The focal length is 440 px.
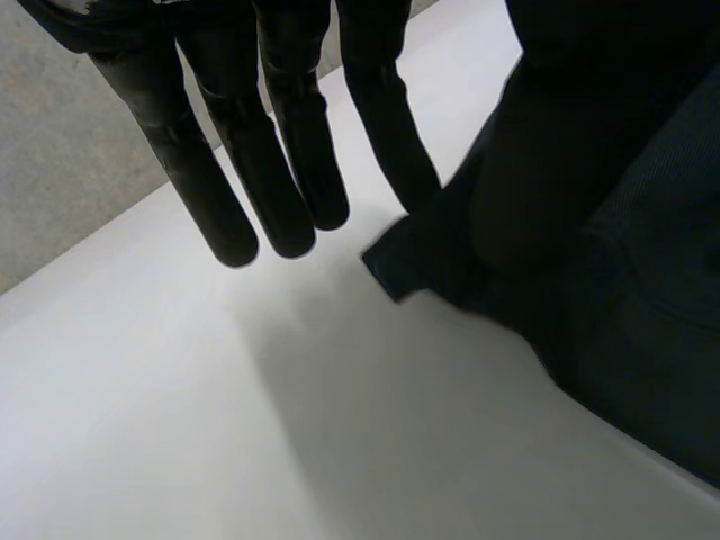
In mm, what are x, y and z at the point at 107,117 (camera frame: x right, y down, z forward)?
(-289, -178, 499)

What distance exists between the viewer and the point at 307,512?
0.147 m

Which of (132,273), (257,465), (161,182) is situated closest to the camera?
(257,465)

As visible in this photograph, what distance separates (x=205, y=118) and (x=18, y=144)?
0.651 feet

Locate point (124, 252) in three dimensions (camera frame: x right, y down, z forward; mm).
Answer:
(-229, -21, 425)

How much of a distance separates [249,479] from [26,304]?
0.419 meters

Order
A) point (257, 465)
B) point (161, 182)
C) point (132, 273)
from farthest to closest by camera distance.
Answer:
point (161, 182) > point (132, 273) > point (257, 465)

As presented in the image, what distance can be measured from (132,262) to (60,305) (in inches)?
3.26

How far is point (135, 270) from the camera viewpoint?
37.5cm

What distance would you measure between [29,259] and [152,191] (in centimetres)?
16.2

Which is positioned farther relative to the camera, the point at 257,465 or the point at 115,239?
the point at 115,239

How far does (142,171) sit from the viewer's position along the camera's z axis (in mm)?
536

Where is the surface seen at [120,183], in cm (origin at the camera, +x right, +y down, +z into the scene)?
(-29.1, -10.9, 53.2)

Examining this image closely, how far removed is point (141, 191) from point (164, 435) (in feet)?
1.383

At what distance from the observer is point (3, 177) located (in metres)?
0.481

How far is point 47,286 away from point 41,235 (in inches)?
3.59

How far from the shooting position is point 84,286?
1.348ft

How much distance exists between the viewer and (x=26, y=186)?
493 mm

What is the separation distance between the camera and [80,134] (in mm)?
495

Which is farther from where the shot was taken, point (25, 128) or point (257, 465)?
point (25, 128)

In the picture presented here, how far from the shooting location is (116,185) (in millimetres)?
530

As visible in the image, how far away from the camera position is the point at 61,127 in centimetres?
48.5
